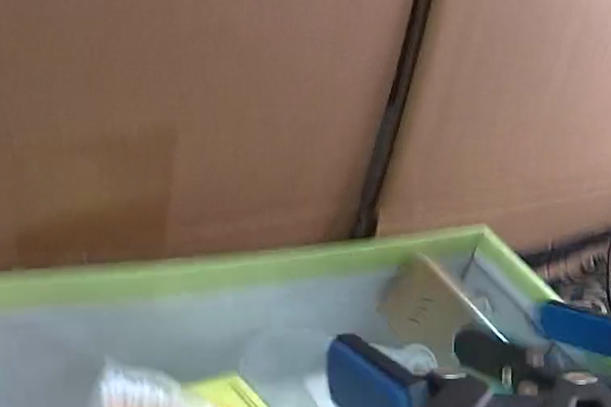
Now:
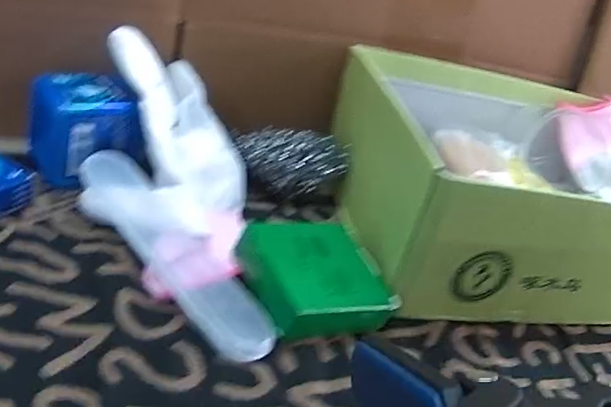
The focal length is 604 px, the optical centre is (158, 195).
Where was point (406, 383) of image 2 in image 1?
on the gripper
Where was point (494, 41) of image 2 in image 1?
[222, 189]
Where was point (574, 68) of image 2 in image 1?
[370, 174]
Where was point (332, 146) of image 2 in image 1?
out of view
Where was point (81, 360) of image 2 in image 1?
out of view
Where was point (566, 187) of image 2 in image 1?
hidden
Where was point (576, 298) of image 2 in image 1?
out of view
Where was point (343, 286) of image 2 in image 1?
out of view
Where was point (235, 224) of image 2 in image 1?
out of view
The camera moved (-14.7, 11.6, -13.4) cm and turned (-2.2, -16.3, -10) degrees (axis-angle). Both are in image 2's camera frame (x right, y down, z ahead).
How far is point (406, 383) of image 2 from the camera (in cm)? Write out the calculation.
Match in image 1: it moves with the camera, so can't triangulate
Depth by eye ≈ 10.6 cm
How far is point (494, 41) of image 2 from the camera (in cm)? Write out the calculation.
Match in image 1: (222, 189)
Lens distortion: too large to triangulate
Depth by eye ≈ 39.7 cm
